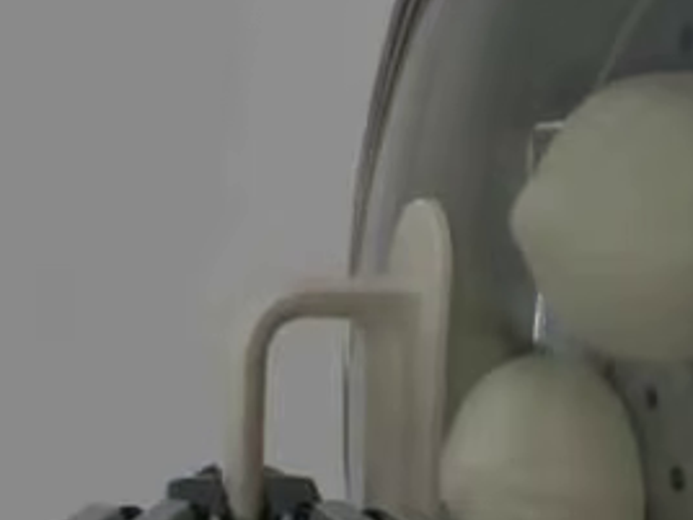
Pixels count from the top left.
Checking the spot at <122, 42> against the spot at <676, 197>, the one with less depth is the spot at <676, 197>.
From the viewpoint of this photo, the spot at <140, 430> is 49 centimetres away.
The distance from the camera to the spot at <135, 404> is 49 centimetres.
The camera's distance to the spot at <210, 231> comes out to 50 centimetres.
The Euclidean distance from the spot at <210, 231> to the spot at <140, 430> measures 12 centimetres.
